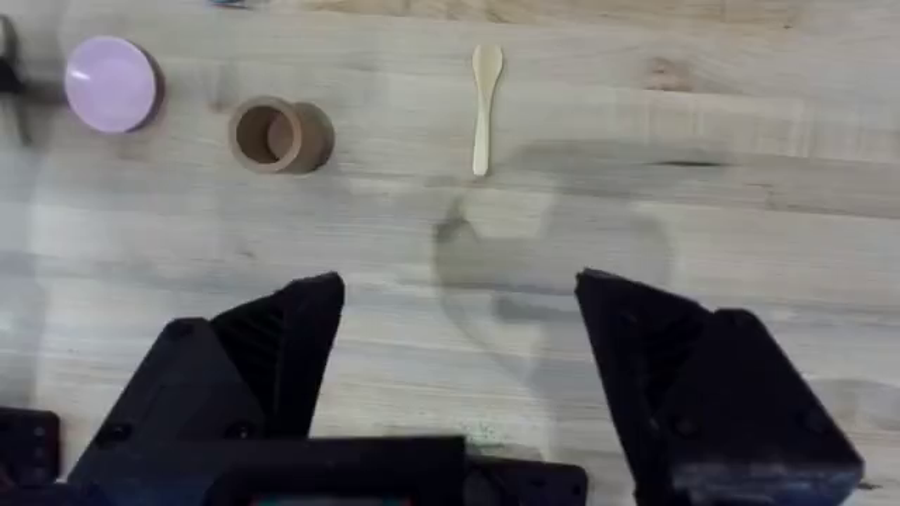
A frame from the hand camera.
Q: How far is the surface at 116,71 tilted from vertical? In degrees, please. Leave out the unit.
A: 83
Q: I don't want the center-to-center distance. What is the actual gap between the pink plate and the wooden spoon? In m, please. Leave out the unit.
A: 0.269
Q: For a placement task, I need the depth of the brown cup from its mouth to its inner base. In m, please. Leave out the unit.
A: 0.057
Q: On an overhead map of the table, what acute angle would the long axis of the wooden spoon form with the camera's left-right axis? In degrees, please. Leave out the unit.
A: 90
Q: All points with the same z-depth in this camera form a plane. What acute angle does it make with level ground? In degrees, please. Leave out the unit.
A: 9
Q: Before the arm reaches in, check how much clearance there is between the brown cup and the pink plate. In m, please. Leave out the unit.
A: 0.094
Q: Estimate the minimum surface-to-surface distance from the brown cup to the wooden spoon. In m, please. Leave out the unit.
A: 0.118
